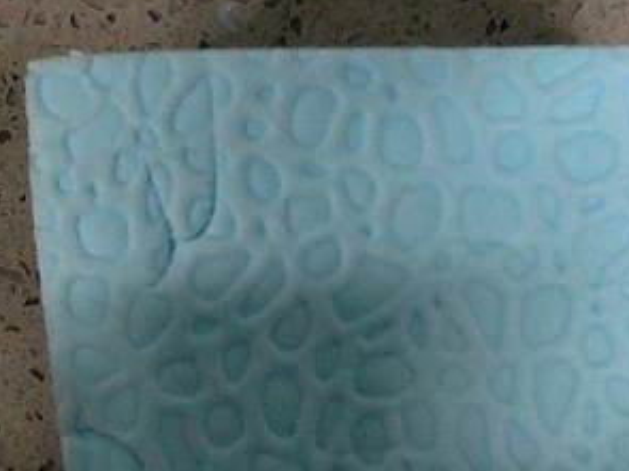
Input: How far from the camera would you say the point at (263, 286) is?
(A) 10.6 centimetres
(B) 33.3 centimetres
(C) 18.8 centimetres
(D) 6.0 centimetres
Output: D
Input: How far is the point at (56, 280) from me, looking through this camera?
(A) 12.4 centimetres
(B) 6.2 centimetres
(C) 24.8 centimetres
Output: B
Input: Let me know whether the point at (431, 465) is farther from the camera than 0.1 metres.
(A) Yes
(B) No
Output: B
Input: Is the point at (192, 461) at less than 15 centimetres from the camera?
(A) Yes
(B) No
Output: A
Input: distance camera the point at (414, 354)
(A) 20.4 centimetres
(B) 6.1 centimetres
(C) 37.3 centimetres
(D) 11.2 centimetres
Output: B
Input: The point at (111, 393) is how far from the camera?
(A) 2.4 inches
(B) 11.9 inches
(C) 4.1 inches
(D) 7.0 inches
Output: A
